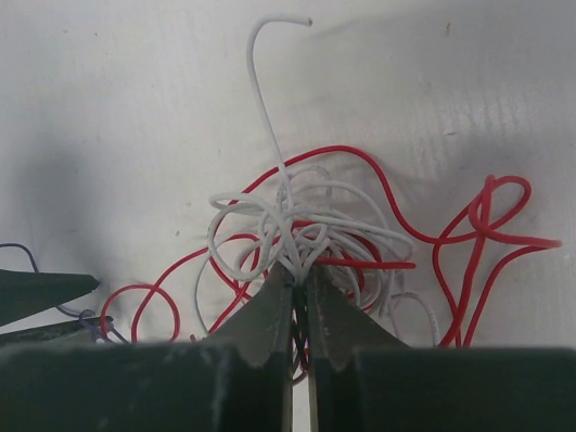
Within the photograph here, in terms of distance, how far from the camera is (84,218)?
24.2cm

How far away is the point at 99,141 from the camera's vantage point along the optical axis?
22.3 cm

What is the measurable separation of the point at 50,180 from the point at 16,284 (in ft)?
0.230

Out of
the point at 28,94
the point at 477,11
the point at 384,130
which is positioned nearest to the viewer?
the point at 477,11

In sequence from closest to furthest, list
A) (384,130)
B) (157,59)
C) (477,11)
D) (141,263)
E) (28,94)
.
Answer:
(477,11), (384,130), (157,59), (141,263), (28,94)

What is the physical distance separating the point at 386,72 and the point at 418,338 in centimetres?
8.9

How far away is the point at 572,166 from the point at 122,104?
0.621 feet

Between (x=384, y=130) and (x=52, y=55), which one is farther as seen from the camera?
(x=52, y=55)

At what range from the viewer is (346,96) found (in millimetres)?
145

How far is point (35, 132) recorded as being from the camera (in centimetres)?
25.5

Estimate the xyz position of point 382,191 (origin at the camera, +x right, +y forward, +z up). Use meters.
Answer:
(0.032, 0.143, 0.008)

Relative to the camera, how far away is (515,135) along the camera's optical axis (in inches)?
4.74

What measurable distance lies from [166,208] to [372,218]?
4.17 inches

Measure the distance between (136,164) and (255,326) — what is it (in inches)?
5.84

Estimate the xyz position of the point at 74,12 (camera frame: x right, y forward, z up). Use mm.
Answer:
(-107, 217, 102)

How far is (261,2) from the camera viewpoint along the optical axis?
157 mm

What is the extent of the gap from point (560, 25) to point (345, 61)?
0.063 meters

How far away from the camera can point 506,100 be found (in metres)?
0.120

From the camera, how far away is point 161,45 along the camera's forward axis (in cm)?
18.8

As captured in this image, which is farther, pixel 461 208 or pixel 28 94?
pixel 28 94

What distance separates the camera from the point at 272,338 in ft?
0.264

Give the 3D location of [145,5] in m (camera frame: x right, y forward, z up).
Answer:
(-0.063, 0.189, 0.093)

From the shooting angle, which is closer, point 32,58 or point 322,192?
point 322,192
